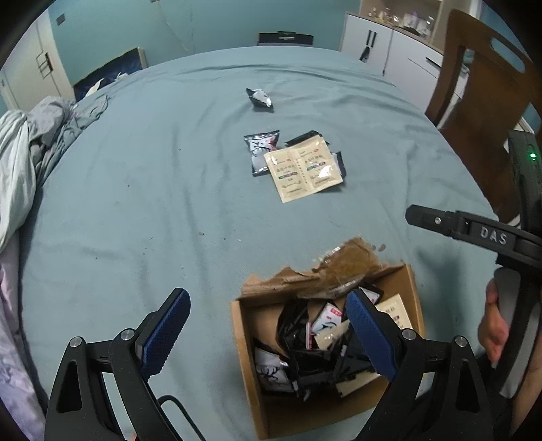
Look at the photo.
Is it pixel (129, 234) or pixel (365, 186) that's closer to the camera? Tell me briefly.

Pixel (129, 234) sits closer.

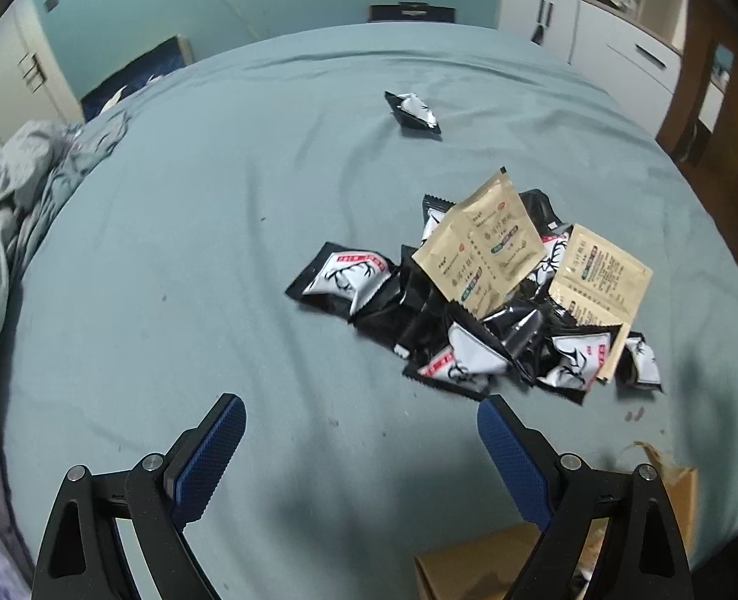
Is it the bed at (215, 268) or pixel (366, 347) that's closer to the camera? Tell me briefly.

Pixel (366, 347) sits closer.

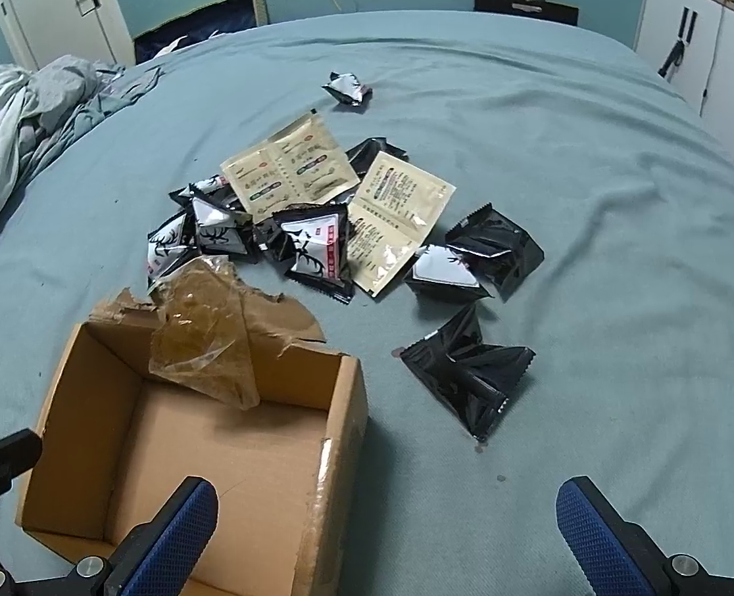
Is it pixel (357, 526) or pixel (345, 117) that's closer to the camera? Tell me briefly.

Pixel (357, 526) sits closer.

